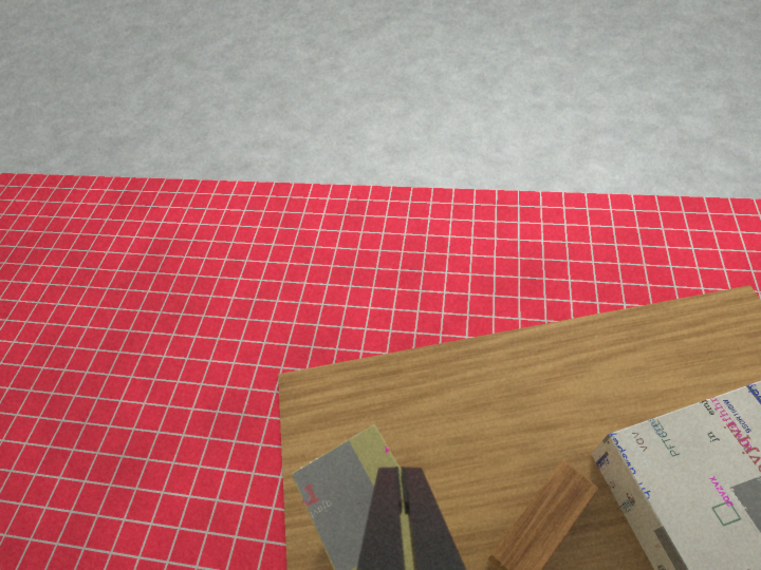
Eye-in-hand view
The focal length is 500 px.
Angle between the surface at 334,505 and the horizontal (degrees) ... 0
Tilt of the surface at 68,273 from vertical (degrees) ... 90
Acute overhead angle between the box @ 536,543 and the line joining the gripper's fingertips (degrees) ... 46
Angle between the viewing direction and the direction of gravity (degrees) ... 35
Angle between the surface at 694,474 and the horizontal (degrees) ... 0
